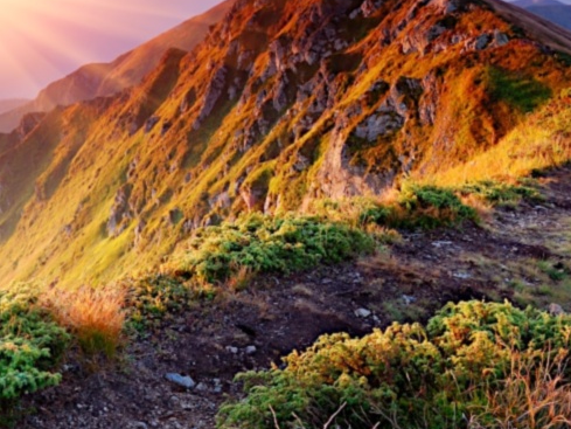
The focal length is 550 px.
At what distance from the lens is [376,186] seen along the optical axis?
58.4 meters

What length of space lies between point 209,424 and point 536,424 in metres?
2.54

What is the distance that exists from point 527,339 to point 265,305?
305cm

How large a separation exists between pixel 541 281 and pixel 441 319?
3.22 metres

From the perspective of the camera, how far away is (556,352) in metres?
4.64

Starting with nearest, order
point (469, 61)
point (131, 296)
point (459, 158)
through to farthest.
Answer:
point (131, 296) < point (459, 158) < point (469, 61)

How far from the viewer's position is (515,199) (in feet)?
40.9

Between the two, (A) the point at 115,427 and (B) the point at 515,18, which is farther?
(B) the point at 515,18

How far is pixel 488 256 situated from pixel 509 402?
549 cm

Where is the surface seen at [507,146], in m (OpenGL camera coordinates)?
(9.73, 2.97, -23.43)

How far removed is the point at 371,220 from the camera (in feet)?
32.1

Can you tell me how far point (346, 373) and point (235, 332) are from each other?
2.04 metres

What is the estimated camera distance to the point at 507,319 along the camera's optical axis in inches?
206

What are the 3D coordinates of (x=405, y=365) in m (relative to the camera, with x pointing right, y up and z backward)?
(1.04, -1.30, -4.69)

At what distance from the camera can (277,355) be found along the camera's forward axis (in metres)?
5.86

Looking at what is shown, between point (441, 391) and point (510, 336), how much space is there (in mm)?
968

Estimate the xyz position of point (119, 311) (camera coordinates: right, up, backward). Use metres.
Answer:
(-1.68, -0.99, -5.77)

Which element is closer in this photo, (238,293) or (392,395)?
(392,395)

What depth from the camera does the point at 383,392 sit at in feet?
13.8

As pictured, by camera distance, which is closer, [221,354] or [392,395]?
[392,395]

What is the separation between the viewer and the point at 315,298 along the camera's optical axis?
23.2 feet

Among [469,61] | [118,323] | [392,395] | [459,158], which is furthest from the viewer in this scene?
[469,61]

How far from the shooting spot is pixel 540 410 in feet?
12.6
